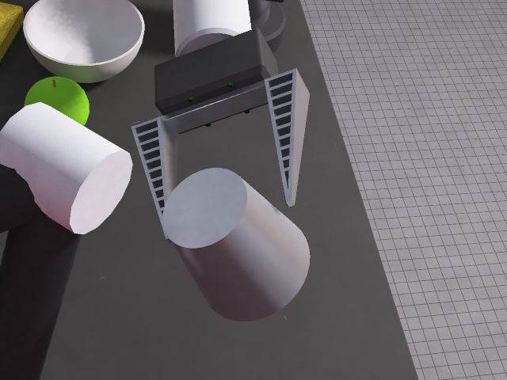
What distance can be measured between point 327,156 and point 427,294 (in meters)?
0.986

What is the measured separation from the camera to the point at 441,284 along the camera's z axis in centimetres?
179.9

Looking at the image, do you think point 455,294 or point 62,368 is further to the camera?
point 455,294

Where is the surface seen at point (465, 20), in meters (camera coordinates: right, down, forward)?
(0.661, -0.530, 2.435)

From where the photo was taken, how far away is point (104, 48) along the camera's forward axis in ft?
3.102

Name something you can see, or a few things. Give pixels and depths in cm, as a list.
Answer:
- cup (235, 245): 49.4 cm

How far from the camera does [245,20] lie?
644 mm

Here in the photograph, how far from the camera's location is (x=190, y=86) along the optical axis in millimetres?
605

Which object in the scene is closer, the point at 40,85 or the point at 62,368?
the point at 62,368

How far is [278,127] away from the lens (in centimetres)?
56.2

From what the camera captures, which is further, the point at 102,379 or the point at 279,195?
the point at 279,195

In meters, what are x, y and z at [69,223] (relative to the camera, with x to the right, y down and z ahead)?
(-0.106, 0.019, 0.450)

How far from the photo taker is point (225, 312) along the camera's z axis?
1.798 feet

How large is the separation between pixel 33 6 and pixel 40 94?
0.479ft

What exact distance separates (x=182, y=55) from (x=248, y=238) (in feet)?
0.668

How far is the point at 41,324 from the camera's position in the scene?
512 mm

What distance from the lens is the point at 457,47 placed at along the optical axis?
7.702ft

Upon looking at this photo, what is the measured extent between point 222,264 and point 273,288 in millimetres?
48
